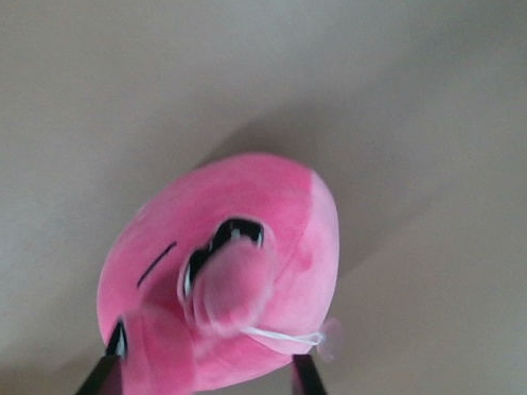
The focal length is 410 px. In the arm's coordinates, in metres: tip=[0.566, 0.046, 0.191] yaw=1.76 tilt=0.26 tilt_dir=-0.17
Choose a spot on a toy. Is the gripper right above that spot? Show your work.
Toy: at (222, 274)
Where the gripper would land: (213, 337)
Offset right in the image: about 0.003 m
Offset up in the image: about 0.029 m
Image right, in the arm's axes = (cos(yaw), sin(yaw)) = (cos(1.76), sin(1.76)) = (-0.188, 0.982)
Image up, in the arm's axes = (-sin(yaw), cos(yaw)) = (-0.982, -0.188)
Move = offset right * image right + offset up * image up = 0.003 * (-0.188, 0.982) + 0.029 * (-0.982, -0.188) = (-0.029, -0.003) m
Target = tip + move = (0.566, 0.046) + (-0.029, -0.003) = (0.537, 0.043) m
Distance to move = sqrt((-0.029)^2 + (-0.003)^2) = 0.029 m
Lined up (within 0.02 m)? 0.029 >= 0.02, so no
